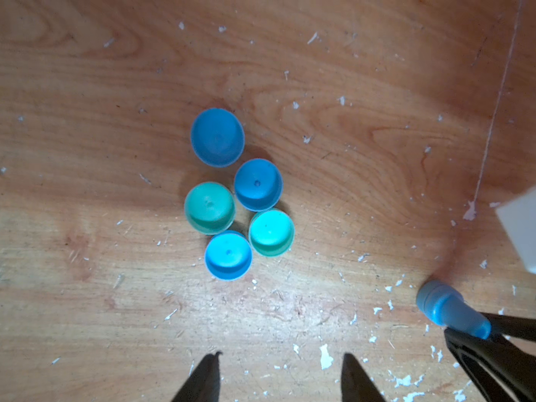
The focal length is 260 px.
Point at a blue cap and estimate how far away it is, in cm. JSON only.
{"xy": [218, 135], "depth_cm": 13.0}
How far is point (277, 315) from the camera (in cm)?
16.8
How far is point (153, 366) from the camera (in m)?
0.16
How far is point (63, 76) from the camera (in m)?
0.12
